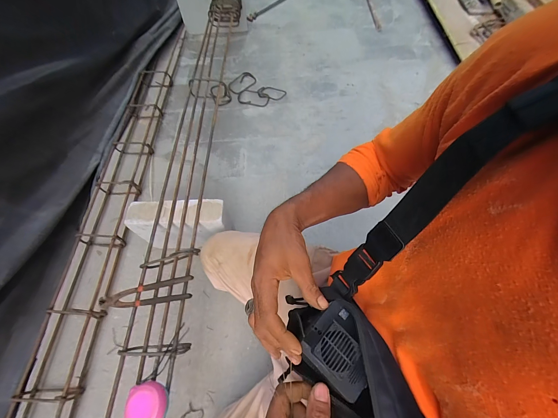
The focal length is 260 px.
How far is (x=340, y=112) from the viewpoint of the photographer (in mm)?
1153

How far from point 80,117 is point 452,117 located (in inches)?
52.08

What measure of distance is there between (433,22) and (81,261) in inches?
80.20

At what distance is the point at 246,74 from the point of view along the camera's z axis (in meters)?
1.26

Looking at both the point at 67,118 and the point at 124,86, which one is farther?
the point at 124,86

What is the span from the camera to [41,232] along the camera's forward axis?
0.90 metres

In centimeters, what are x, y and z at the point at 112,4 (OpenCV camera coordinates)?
(-74.4, -91.3, 115.4)

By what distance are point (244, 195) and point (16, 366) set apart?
906 millimetres

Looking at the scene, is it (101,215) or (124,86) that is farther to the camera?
(124,86)

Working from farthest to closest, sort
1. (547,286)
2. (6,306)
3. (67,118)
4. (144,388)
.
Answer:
(67,118), (6,306), (144,388), (547,286)

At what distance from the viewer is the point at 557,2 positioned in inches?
7.72

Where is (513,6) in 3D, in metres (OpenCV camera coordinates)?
(1.165, -1.006, 1.285)

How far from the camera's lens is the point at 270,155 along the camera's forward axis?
1.05m

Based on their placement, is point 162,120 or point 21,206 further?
point 162,120

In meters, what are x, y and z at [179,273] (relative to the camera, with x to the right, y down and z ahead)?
(-0.328, 0.212, 0.856)

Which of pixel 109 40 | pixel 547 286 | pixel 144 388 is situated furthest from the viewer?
pixel 109 40

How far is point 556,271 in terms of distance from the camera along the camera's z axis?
155mm

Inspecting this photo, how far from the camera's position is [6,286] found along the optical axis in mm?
817

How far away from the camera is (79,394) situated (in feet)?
2.22

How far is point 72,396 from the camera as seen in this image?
0.66 meters

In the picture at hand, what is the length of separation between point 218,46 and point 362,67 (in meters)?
0.77

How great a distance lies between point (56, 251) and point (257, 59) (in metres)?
1.20

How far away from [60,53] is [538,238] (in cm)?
138.2
